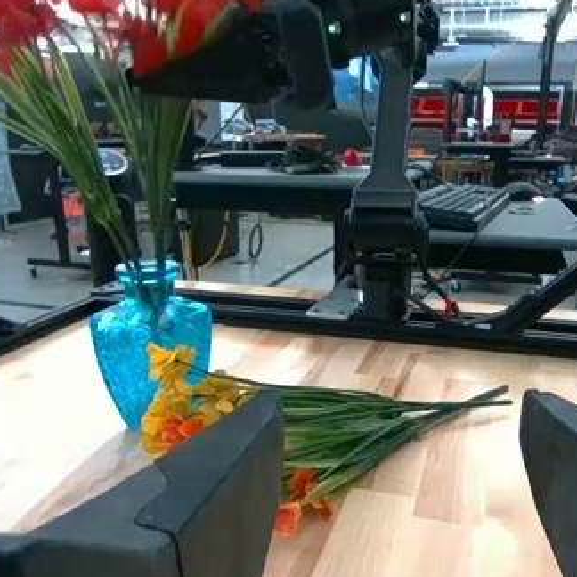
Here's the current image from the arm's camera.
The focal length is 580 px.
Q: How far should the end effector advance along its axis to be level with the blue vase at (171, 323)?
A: 30.0 centimetres.
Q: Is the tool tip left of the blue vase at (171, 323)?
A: No.
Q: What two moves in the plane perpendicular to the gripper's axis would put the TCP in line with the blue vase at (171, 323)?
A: Left 14.4 centimetres, down 9.7 centimetres.
